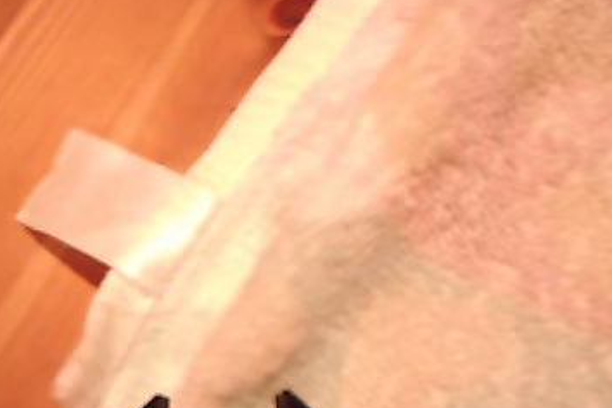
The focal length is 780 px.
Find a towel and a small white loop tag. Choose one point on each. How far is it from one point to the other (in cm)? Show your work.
Towel: at (465, 239), depth: about 17.4 cm
Small white loop tag: at (108, 203), depth: about 19.7 cm
Difference across the image: about 8.3 cm
Depth difference = 19.7 - 17.4 = 2.3 cm
Straight-line distance = sqrt(difference across the image^2 + depth difference^2) = sqrt(8.3^2 + 2.3^2) = 8.6 cm
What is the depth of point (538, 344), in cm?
16.4
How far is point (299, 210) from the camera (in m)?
0.18
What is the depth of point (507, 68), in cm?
18.4
